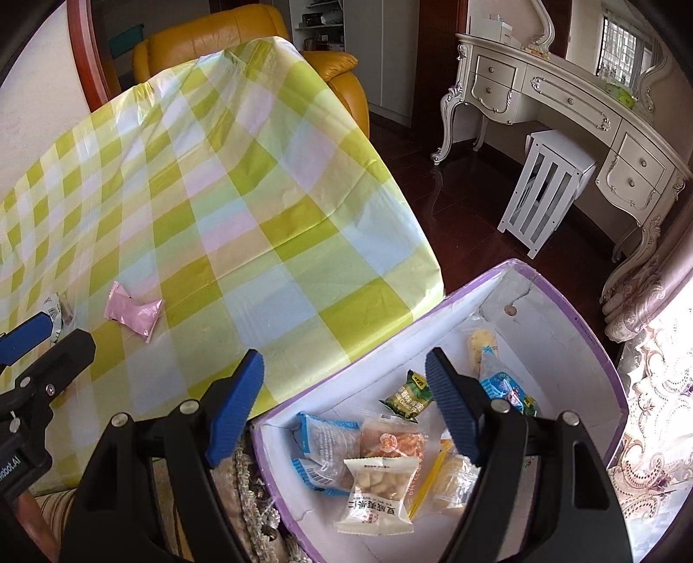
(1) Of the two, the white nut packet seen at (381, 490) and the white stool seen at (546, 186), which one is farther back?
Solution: the white stool
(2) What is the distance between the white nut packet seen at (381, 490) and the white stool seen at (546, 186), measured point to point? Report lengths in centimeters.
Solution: 110.3cm
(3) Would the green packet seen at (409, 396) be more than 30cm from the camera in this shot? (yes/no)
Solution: no
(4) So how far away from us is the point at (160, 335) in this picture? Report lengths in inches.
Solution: 7.0in
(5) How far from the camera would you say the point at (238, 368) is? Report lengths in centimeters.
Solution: 9.5cm
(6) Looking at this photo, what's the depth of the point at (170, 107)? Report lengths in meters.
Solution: 0.331m
